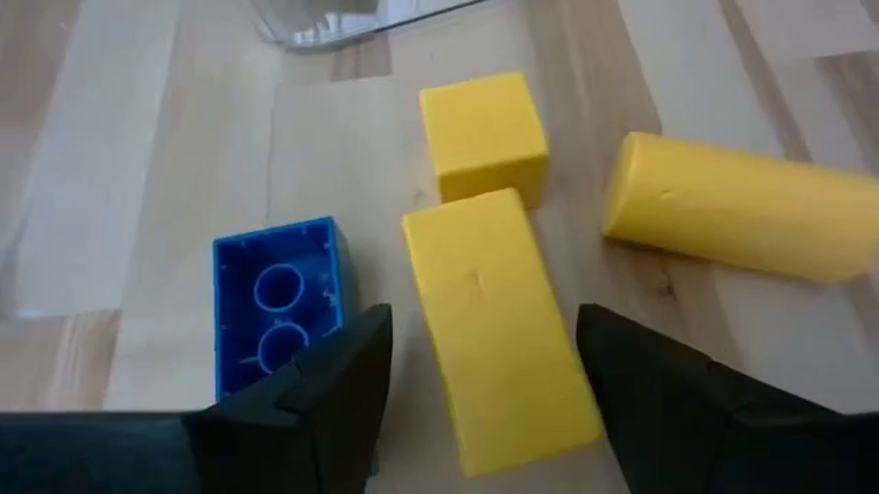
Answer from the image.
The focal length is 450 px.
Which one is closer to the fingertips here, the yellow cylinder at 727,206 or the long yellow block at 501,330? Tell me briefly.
The answer is the long yellow block.
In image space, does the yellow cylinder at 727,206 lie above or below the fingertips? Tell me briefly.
The yellow cylinder at 727,206 appears above the fingertips in the image.
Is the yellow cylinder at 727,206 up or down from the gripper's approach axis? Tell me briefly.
Shift up.
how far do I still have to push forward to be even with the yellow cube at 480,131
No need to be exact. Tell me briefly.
Estimated 1 inch.
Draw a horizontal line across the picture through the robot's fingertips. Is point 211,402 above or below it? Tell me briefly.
Point 211,402 appears below the robot's fingertips in the picture.
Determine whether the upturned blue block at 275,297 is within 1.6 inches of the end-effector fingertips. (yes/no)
No
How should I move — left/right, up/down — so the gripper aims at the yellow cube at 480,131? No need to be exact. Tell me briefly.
0 inches left and 2 inches up should do it.
